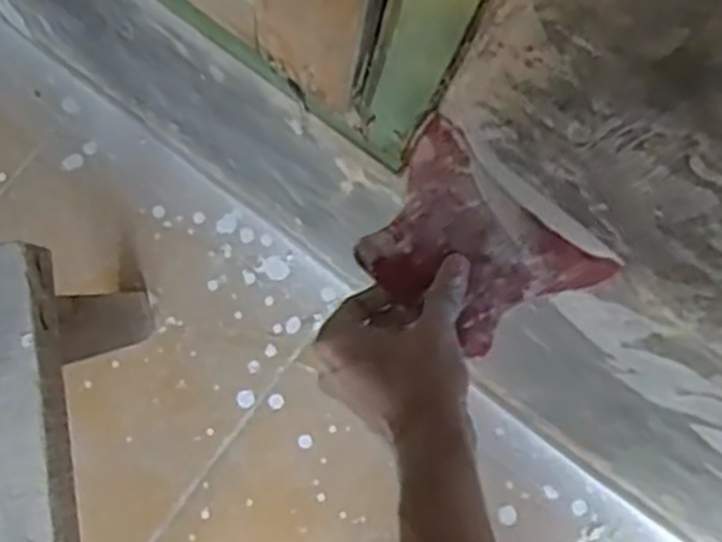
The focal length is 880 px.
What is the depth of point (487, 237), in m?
0.477
